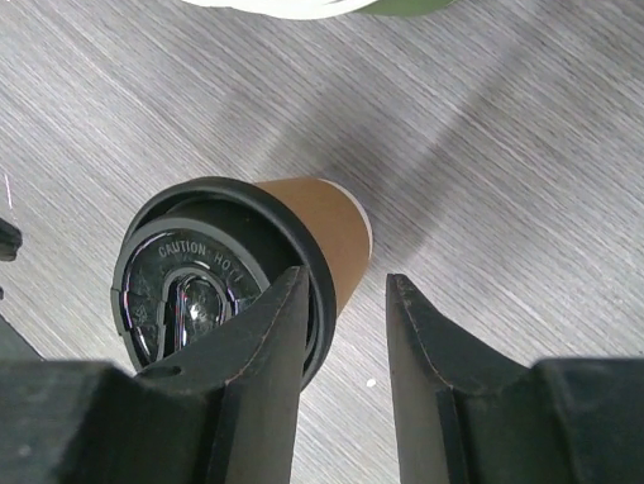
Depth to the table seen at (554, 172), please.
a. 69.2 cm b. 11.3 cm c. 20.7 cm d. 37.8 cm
c. 20.7 cm
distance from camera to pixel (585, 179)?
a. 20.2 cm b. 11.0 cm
a. 20.2 cm
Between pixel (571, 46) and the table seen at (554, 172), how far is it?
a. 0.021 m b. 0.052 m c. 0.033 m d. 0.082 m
b. 0.052 m
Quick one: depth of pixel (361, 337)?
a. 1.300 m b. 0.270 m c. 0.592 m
b. 0.270 m
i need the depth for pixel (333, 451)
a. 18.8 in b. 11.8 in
b. 11.8 in
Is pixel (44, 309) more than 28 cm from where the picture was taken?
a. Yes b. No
a. Yes
